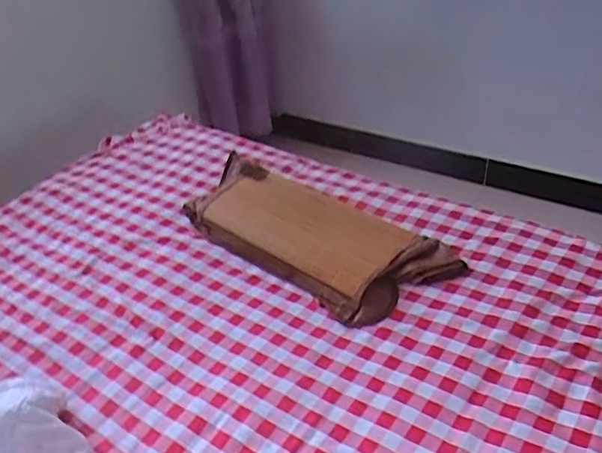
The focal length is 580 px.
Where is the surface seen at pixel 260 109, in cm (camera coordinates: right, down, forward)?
(-16.9, -49.5, 243.9)

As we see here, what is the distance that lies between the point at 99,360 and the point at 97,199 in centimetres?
52.1

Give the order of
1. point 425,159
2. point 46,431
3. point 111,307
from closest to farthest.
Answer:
point 46,431
point 111,307
point 425,159

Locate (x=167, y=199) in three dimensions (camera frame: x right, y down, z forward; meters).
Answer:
(-0.318, -0.065, 1.373)

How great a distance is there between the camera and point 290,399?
911 millimetres

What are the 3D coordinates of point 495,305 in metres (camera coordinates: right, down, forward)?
(0.339, 0.138, 1.009)

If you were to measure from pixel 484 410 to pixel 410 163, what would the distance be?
1624 mm

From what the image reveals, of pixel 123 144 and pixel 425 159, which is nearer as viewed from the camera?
pixel 123 144

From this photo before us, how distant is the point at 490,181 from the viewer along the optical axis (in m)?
2.159

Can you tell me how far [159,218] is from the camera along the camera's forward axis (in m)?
1.308

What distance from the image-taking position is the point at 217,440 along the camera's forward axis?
855 millimetres

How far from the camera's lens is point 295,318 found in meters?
1.051

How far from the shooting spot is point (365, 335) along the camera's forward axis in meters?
1.004

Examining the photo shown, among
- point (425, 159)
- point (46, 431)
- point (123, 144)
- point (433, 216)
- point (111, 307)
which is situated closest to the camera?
point (46, 431)

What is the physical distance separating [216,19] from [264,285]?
4.948 feet

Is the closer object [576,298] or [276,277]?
[576,298]

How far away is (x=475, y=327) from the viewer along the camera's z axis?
3.199 ft

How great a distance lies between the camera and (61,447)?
78.5 centimetres

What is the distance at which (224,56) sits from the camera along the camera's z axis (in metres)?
2.354

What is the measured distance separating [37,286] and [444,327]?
791 millimetres

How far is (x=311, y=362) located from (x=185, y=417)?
0.221 m

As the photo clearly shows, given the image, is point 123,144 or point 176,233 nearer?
point 176,233

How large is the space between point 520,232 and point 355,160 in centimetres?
150.7
